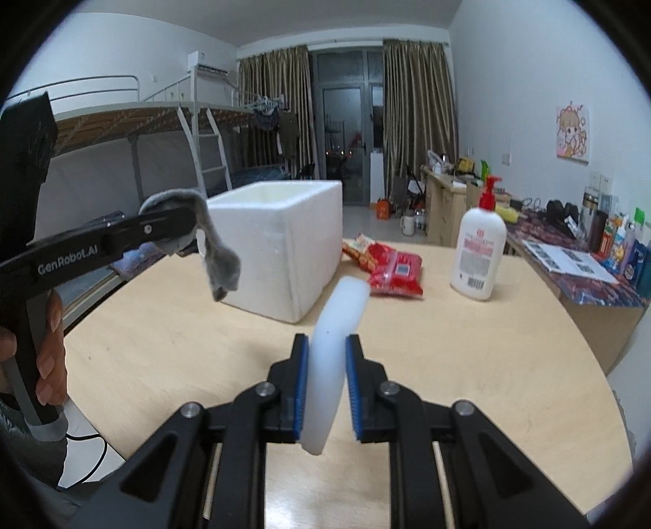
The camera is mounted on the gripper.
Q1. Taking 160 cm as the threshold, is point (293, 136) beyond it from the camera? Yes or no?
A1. Yes.

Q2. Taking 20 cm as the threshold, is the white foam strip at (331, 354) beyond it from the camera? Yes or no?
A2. No.

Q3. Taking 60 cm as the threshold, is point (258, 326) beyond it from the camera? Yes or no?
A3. No.

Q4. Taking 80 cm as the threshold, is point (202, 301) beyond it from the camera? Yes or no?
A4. No.

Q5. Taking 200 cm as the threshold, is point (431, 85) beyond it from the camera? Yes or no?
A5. Yes.

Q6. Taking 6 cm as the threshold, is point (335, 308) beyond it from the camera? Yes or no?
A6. Yes.

